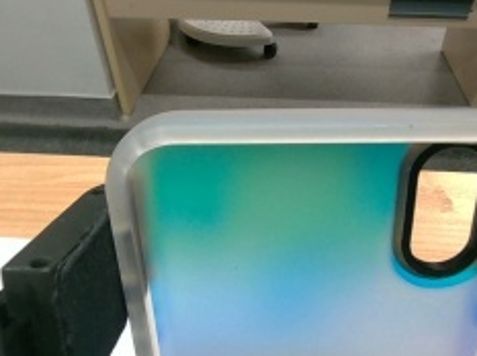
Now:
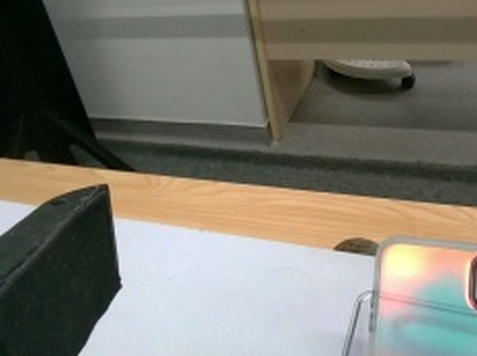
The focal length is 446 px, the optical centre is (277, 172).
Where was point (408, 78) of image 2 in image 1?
[270, 46]
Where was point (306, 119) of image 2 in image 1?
[161, 90]
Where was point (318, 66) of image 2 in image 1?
[173, 32]
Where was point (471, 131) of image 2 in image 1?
[335, 100]
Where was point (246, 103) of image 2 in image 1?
[86, 69]
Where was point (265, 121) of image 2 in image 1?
[111, 92]
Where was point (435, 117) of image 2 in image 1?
[298, 87]
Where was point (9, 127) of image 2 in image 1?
out of view
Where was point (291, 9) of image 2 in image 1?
out of view
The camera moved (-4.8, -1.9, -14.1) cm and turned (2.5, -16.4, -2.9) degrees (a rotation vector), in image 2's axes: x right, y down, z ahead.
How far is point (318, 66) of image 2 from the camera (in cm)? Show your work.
Match in image 1: (173, 32)
Lens distortion: small
With the camera's turn undone = (173, 32) rotated by (-2.5, 16.4, 2.9) degrees = (309, 54)
Disparity in y = 54 - 66 = -12 px
Pixels from centre = 54 - 172 = -118 px
Depth = (focal length * move down - pixels from centre * move ahead) / disparity = (446 * (-1.9) - (-118) * (-14.1)) / (-12) = (-847.4 - 1663.8) / (-12) = -2511.2 / (-12) = 209.3 cm
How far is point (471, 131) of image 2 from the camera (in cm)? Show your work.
Match in image 1: (335, 100)
Lens distortion: small
With the camera's turn undone = (335, 100) rotated by (-2.5, 16.4, 2.9) degrees = (476, 121)
Disparity in y = 121 - 131 = -10 px
Pixels from centre = 121 - 172 = -51 px
Depth = (focal length * move down - pixels from centre * move ahead) / disparity = (446 * (-1.9) - (-51) * (-14.1)) / (-10) = (-847.4 - 719.1) / (-10) = -1566.5 / (-10) = 156.7 cm
